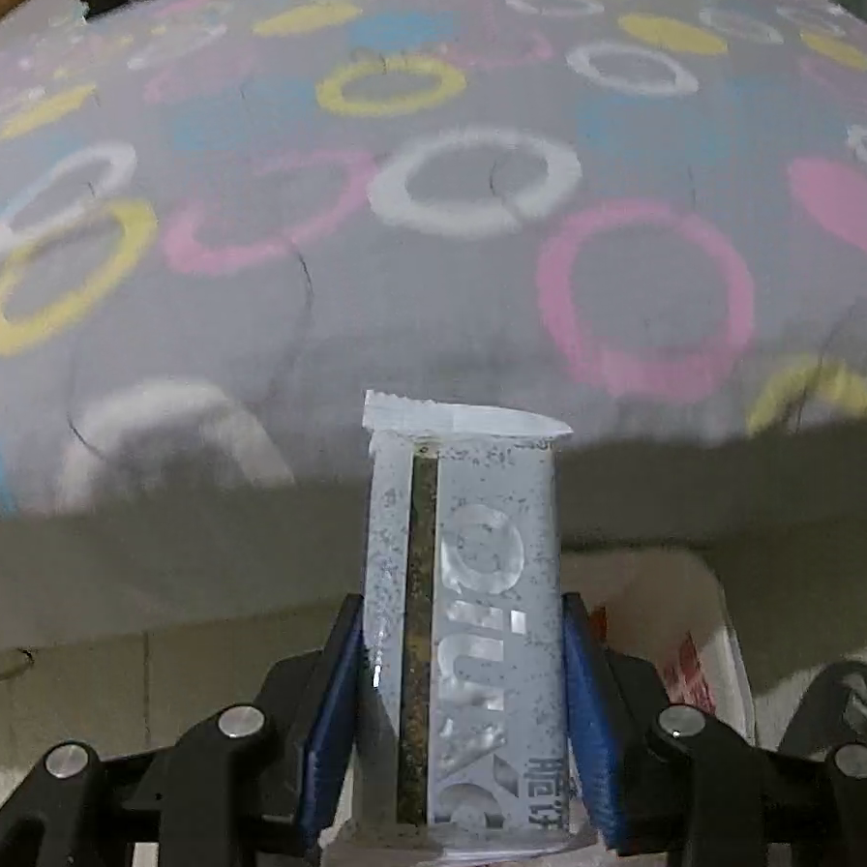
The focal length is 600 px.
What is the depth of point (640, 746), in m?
0.075
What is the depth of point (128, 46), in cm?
47.5
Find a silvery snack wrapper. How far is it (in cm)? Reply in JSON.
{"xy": [460, 732], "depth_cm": 9.5}
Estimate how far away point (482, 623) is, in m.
0.106
